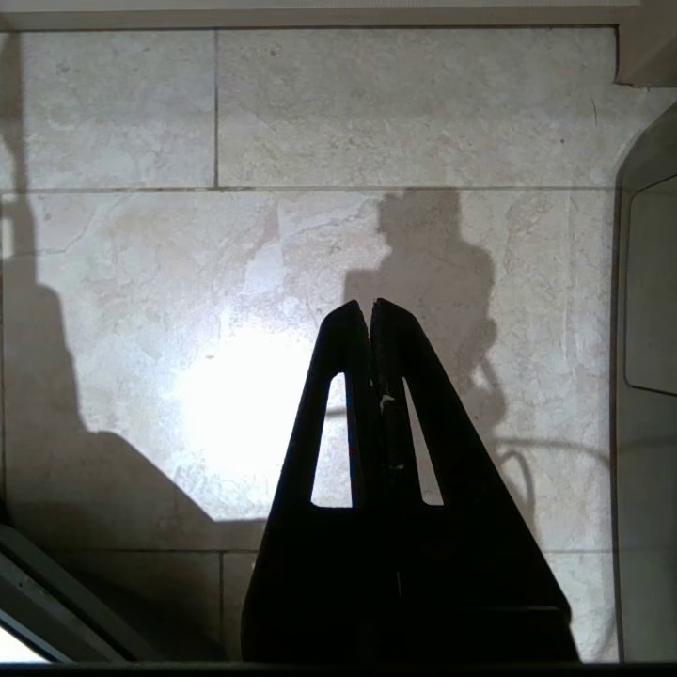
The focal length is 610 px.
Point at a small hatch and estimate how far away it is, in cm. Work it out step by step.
Pixel: (667, 282)
Opposite edges: (661, 392), (669, 177)
Size in the image = sqrt((669 - 661)**2 + (392 - 177)**2) = 215 px
Actual size ~ 16.4 cm
Distance from the camera = focal length * actual size / size in the image = 610 * 16.4 / 215 = 46.5 cm
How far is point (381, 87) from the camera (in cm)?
54.7
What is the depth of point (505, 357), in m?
0.55
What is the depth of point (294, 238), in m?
0.55
